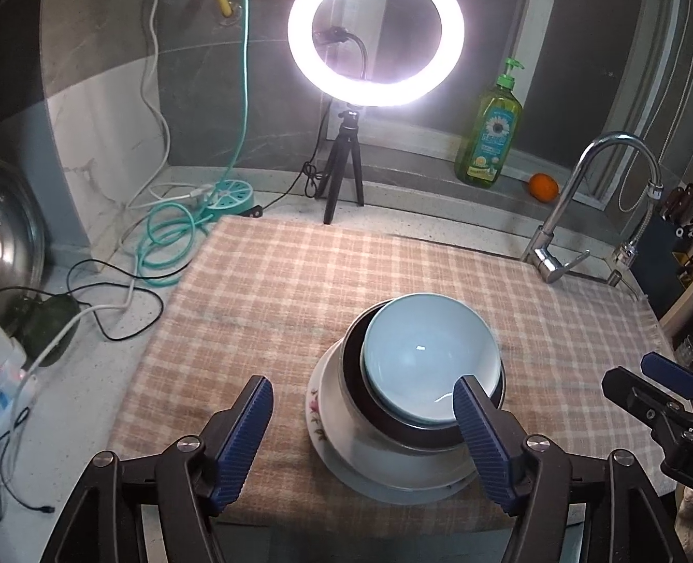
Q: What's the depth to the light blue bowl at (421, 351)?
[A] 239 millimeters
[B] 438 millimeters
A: A
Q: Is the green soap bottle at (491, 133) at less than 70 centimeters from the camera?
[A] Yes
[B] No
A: A
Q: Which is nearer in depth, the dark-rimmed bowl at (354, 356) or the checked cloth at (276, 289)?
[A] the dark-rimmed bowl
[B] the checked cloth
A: A
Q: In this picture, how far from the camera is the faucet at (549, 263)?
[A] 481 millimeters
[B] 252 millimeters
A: A
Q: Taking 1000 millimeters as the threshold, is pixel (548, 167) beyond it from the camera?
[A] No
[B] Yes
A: A
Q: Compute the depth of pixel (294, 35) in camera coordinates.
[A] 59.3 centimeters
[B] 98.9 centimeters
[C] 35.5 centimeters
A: C
